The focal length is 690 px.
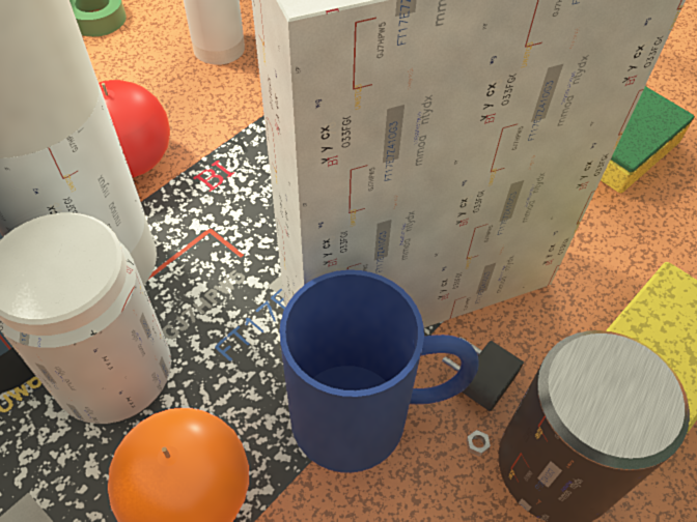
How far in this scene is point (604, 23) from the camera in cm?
30.5

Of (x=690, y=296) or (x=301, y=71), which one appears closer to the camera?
(x=301, y=71)

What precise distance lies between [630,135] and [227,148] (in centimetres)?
32.7

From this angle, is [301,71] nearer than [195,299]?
Yes

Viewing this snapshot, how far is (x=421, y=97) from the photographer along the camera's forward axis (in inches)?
11.77

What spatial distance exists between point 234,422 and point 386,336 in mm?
115

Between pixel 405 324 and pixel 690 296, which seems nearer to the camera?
pixel 405 324

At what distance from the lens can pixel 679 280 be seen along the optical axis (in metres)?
0.473

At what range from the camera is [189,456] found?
35.9 cm

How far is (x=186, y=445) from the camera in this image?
1.188ft

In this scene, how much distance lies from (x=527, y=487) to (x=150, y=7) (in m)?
0.565

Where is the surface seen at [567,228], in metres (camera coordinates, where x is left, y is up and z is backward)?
(-0.141, 0.021, -0.446)

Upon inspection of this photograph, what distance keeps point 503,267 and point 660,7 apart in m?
0.191

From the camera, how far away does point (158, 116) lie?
20.69 inches

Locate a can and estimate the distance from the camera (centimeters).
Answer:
(591, 427), 32.9 centimeters

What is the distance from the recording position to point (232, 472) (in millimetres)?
369

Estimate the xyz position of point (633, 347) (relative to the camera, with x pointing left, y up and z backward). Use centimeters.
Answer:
(-14.6, -4.4, -35.4)

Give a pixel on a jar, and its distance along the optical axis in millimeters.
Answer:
(78, 316), 343 millimeters

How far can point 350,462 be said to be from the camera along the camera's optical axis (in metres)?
0.409

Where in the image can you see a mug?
[359, 353]
